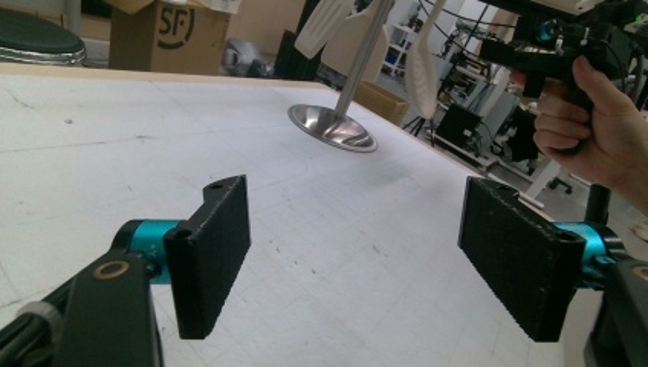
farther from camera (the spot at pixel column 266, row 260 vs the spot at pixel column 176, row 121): The spot at pixel column 176, row 121
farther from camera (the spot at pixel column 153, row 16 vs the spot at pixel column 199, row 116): The spot at pixel column 153, row 16
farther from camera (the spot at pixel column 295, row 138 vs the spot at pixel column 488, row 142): The spot at pixel column 488, row 142
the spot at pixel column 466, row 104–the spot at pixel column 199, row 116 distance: 3.541m
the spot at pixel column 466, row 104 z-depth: 3.437m
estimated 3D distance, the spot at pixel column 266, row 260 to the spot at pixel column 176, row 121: 0.204m
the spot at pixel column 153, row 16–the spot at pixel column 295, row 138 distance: 1.442m
